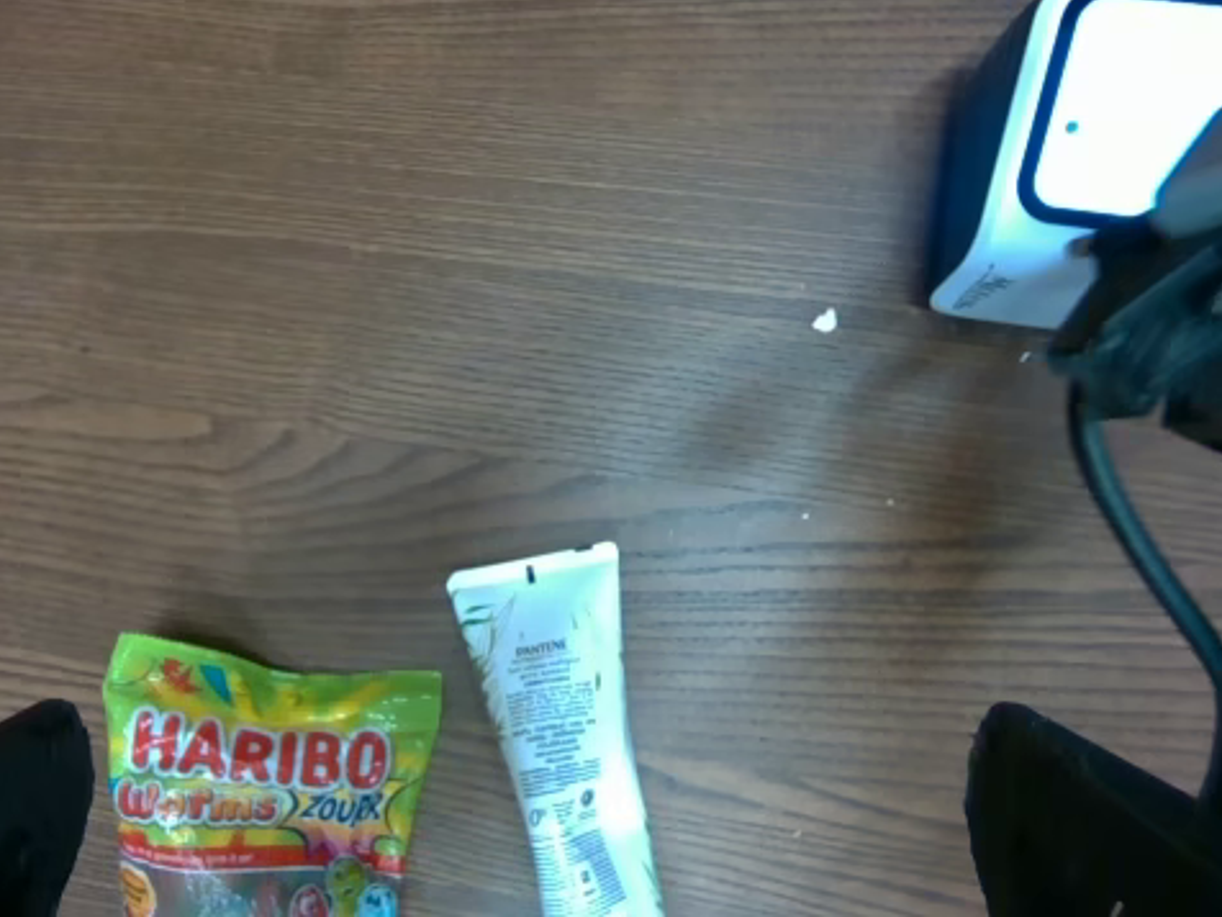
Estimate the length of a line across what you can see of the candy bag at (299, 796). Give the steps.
Real size ≈ 12.7 cm
Edges: (111, 772), (414, 812)
Size in the image = √((414 − 111)² + (812 − 772)²) = 306 px
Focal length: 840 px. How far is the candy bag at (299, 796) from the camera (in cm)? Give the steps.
Distance from the camera = focal length × real size / size in the image = 840 × 12.7 / 306 = 34.9 cm
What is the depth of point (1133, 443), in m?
0.370
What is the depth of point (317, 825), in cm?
35.4
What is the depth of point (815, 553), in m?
0.375
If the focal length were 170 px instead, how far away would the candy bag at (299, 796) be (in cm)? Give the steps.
Distance from the camera = focal length × real size / size in the image = 170 × 12.7 / 306 = 7.1 cm
